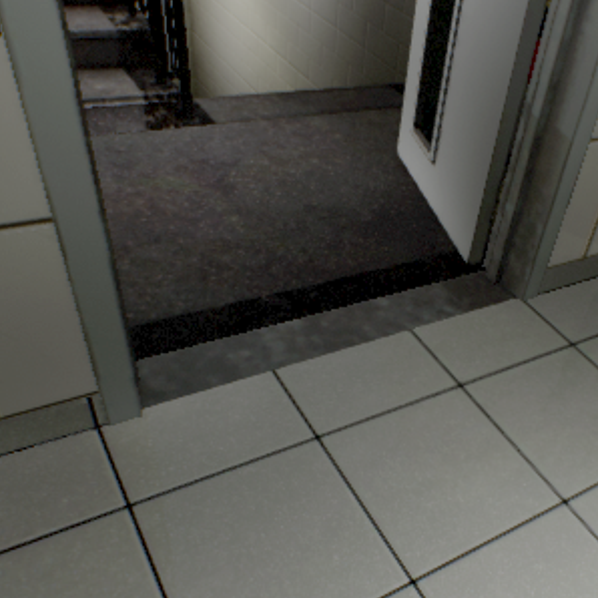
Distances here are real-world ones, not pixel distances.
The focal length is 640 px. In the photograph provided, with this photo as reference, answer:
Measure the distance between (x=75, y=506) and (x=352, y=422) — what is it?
725 mm

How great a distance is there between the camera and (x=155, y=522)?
62.1 inches

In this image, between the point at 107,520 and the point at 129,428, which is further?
the point at 129,428

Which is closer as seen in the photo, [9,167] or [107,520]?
[9,167]

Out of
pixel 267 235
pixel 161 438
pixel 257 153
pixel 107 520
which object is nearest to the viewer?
pixel 107 520

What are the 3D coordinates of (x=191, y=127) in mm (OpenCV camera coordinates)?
(-468, -791, 3341)

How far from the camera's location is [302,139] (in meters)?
3.33

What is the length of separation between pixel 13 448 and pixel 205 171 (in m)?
1.59

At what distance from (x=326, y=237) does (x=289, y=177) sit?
1.64 feet

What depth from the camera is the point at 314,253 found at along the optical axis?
2.53 metres

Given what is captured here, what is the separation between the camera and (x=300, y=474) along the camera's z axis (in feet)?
5.54

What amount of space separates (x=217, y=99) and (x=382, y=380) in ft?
7.17

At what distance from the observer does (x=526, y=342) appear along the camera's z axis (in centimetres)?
214

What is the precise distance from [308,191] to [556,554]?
1.90 m

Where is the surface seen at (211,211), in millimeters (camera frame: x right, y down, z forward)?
(-317, -329, 2732)

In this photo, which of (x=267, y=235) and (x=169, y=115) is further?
(x=169, y=115)

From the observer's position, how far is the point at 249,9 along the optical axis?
6.11m

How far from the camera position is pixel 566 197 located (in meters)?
2.10

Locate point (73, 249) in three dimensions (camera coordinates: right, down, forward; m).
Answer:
(-0.46, -0.09, 1.50)

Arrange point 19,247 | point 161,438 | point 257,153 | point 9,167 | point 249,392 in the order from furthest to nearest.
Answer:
1. point 257,153
2. point 249,392
3. point 161,438
4. point 19,247
5. point 9,167

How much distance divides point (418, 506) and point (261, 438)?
47cm

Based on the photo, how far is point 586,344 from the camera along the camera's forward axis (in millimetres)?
2142

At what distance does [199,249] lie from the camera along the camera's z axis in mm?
2511
